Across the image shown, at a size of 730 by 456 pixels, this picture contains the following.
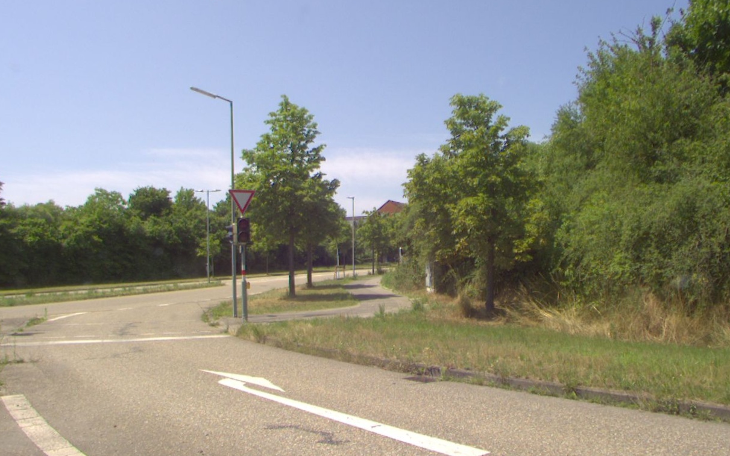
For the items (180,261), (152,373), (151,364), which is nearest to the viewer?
(152,373)

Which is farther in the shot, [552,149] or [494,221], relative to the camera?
[552,149]

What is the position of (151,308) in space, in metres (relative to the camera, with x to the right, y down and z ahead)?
(-9.37, 3.38, 25.59)

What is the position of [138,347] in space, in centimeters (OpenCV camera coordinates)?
(-476, 242, 1222)

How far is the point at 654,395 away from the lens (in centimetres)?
664

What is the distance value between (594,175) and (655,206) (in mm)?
7019

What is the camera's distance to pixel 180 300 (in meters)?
30.5

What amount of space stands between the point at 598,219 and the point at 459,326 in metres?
4.35

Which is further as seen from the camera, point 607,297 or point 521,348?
point 607,297

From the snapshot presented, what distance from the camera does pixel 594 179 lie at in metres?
21.1

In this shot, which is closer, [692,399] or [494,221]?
[692,399]

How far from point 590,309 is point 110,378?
38.5 feet

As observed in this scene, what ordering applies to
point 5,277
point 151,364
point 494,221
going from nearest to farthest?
point 151,364, point 494,221, point 5,277

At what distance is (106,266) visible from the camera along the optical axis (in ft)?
208

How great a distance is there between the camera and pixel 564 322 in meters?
14.7

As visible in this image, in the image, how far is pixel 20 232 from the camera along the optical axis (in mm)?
52835

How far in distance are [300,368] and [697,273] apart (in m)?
9.37

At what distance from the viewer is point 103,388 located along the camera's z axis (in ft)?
24.6

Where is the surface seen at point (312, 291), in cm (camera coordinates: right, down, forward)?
(-304, 352, 3402)

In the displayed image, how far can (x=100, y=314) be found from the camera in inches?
870

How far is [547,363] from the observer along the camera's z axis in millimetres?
8807

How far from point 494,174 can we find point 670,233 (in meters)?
4.73

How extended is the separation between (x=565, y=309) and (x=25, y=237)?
5646 cm
